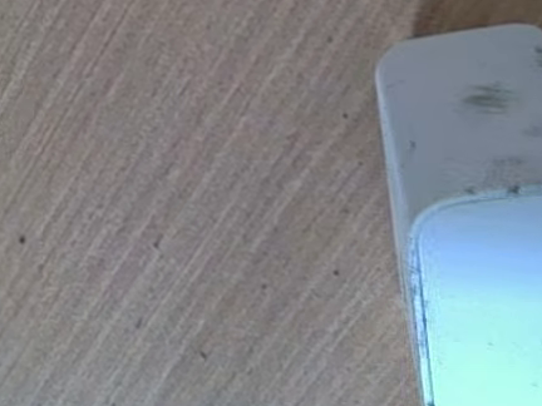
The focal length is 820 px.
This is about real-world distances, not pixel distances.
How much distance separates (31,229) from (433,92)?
88 millimetres

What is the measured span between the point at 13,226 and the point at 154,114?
0.04 metres

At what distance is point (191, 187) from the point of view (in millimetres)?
159

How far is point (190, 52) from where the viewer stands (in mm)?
153

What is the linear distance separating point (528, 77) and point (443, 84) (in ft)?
0.04

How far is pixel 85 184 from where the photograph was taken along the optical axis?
0.16 metres

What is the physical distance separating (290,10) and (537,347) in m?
0.07

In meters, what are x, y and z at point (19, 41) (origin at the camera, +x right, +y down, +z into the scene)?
(-0.050, -0.032, 0.154)

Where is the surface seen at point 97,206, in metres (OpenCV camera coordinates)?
(-0.035, 0.001, 0.161)

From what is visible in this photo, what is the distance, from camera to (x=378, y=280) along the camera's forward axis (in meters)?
0.16

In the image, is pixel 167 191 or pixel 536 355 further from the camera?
pixel 167 191

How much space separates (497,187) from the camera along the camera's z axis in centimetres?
9.8

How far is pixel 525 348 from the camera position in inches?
4.18

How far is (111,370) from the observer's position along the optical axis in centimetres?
16.8

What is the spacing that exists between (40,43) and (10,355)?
65 millimetres

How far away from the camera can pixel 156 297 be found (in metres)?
0.16

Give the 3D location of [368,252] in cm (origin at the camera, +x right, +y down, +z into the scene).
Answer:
(1.8, 0.9, 15.9)

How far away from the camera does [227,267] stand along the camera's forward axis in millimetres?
161

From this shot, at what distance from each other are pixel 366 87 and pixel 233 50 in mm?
26

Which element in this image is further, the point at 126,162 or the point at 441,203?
the point at 126,162

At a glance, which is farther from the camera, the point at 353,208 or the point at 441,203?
the point at 353,208
